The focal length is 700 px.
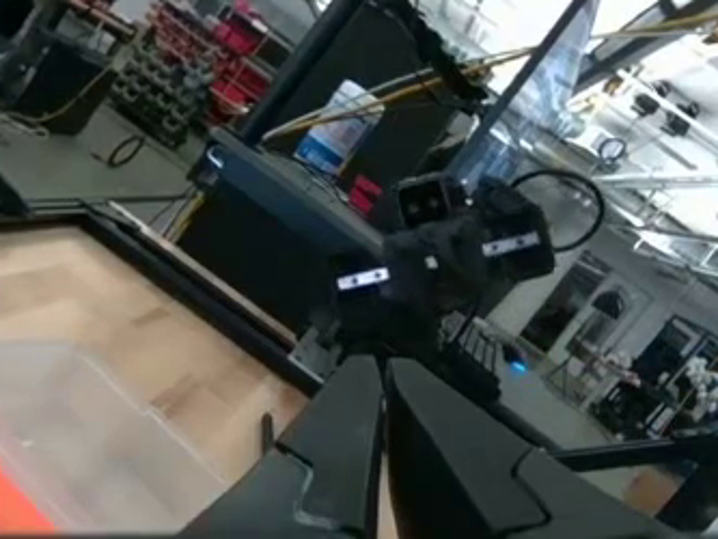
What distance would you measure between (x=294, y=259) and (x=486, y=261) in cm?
66.5

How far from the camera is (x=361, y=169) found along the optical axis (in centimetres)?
155.0

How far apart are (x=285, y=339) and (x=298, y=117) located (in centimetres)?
69.4

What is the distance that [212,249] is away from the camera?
128.1 centimetres

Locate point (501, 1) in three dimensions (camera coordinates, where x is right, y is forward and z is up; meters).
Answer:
(0.900, 4.493, 1.714)

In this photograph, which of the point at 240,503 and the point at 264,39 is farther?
the point at 264,39

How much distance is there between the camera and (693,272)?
4.44m

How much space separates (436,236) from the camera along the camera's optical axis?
0.59 metres

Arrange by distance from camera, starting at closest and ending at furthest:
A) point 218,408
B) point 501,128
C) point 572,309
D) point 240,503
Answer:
point 240,503 → point 218,408 → point 501,128 → point 572,309

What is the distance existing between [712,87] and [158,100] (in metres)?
3.59

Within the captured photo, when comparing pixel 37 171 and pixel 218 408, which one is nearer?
pixel 218 408

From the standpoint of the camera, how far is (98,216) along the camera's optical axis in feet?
2.60

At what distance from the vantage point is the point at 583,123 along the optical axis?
4.82 metres

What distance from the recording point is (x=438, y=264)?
1.901ft

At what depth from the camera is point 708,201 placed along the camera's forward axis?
4.63 metres

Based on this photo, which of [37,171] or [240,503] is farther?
[37,171]

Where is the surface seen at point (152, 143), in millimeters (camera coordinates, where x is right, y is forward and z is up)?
(-1407, 4651, 855)

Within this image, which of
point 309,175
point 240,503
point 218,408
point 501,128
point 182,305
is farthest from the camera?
point 309,175

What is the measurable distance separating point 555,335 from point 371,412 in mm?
4451

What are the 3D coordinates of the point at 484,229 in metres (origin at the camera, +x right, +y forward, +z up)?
(0.103, 0.588, 0.033)

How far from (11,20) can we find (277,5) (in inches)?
62.36

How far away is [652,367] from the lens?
428.2 centimetres

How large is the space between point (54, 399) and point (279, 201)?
30.02 inches
